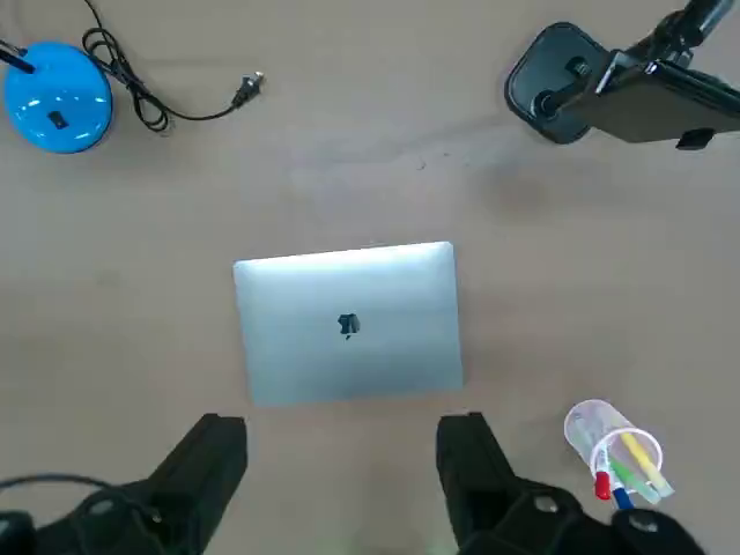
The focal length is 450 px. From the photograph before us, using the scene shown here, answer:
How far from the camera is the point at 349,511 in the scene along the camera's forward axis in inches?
26.67

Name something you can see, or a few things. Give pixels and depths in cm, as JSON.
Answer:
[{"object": "phone", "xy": [660, 103], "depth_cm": 26.3}]

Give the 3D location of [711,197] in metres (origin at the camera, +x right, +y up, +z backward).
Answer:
(0.460, 0.116, -0.602)

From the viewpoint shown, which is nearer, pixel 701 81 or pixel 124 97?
pixel 701 81

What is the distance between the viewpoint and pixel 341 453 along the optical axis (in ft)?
2.178

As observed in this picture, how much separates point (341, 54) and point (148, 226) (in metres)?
0.351

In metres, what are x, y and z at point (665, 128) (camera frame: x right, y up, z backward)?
(0.198, 0.104, -0.301)

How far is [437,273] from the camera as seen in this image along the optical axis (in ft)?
2.015

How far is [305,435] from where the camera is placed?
2.166ft

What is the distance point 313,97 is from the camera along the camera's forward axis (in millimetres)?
591

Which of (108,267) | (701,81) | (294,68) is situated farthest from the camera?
(108,267)

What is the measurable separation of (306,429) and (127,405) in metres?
0.269

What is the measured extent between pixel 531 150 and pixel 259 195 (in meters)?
0.372

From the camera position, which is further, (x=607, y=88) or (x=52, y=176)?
(x=52, y=176)

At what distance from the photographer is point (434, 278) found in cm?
61.5

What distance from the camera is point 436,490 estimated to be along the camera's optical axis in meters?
0.671

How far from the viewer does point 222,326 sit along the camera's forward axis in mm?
639

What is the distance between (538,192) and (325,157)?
0.292m
